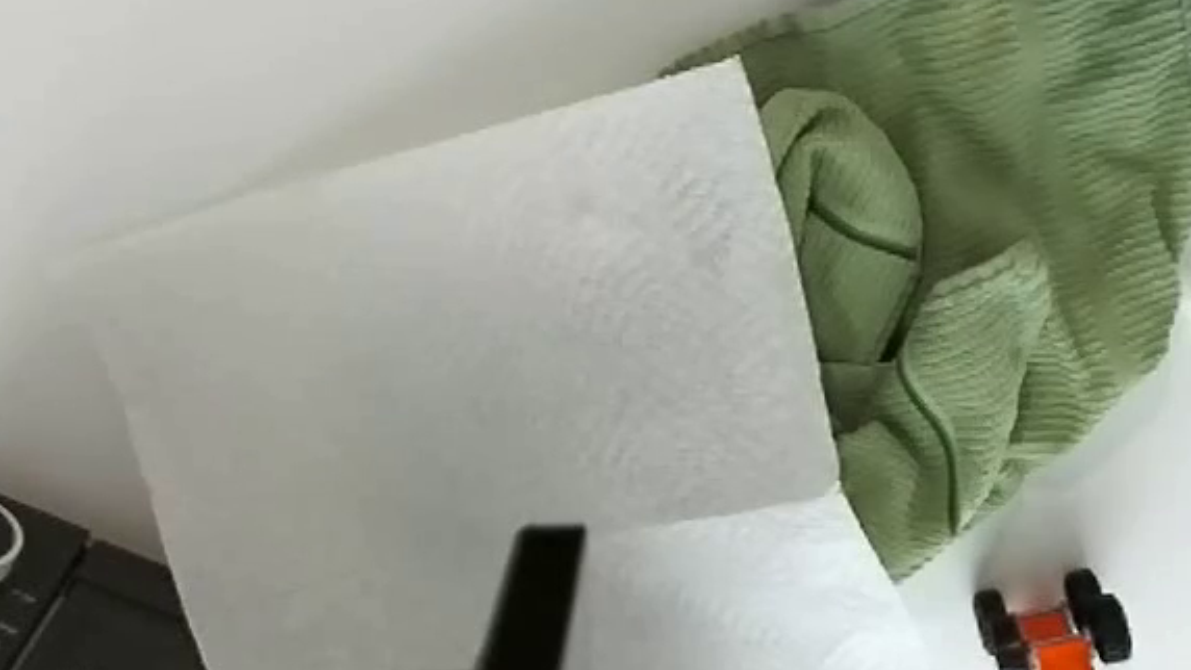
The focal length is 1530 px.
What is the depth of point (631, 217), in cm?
53.6
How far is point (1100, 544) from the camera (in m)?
0.64
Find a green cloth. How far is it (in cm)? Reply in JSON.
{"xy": [990, 98], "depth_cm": 56.1}
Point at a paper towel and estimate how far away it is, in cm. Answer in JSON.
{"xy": [584, 254], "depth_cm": 55.0}
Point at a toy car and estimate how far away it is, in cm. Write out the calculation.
Location: (1046, 643)
Endpoints: (993, 657), (1128, 629)
Size in the image = sqrt((1128 - 993)**2 + (657 - 629)**2) = 138 px
Real size ~ 5.3 cm
Distance = focal length * real size / size in the image = 1530 * 5.3 / 138 = 58.8 cm
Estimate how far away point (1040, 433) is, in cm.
57.7
